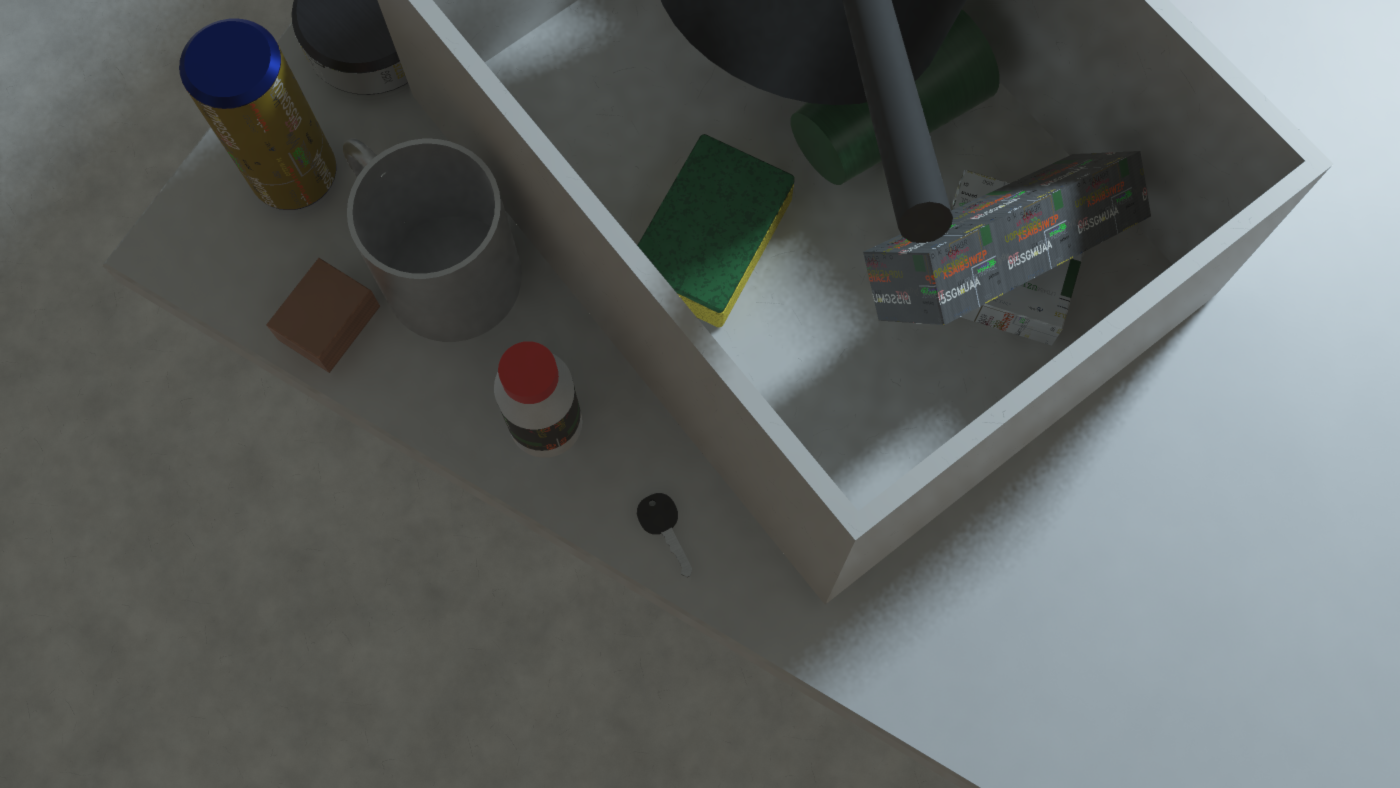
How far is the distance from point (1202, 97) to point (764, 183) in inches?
9.65

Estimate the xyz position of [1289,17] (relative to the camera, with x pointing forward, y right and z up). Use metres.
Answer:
(0.938, 0.371, 0.237)

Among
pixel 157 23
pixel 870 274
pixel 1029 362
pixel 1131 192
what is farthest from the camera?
pixel 157 23

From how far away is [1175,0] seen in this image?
37.06 inches

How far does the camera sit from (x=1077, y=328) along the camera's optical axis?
871 mm

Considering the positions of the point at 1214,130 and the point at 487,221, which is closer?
the point at 1214,130

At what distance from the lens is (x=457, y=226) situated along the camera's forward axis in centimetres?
89.0

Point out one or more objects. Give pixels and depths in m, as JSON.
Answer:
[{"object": "key", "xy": [663, 524], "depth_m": 0.836}, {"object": "box", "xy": [1008, 238], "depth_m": 0.756}]

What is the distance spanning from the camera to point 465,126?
0.83 m

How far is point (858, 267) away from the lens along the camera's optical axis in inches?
34.77

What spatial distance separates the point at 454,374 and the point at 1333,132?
553 mm

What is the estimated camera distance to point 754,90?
36.18 inches

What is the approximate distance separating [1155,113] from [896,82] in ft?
0.76

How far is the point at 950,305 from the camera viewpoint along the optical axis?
2.409ft

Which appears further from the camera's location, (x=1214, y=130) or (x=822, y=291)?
(x=822, y=291)

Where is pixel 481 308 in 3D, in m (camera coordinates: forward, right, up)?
(0.841, -0.123, 0.048)

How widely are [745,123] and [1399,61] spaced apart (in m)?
0.41

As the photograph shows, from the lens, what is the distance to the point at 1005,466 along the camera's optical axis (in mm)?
849
